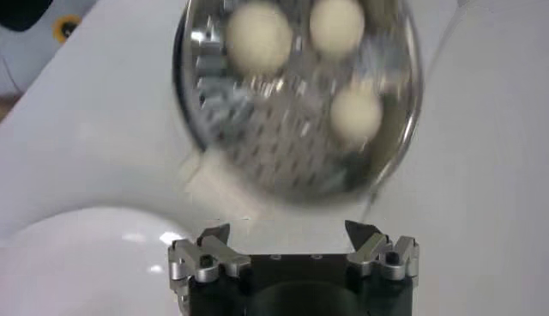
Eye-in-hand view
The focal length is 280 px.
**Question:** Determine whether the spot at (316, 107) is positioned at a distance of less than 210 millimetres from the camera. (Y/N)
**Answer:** N

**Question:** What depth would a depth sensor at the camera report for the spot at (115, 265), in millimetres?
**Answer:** 402

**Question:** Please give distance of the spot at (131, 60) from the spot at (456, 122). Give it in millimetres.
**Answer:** 612

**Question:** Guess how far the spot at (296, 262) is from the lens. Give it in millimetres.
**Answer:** 157

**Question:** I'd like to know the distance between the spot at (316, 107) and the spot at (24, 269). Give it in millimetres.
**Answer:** 431

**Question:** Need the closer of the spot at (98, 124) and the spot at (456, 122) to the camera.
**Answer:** spot at (98, 124)

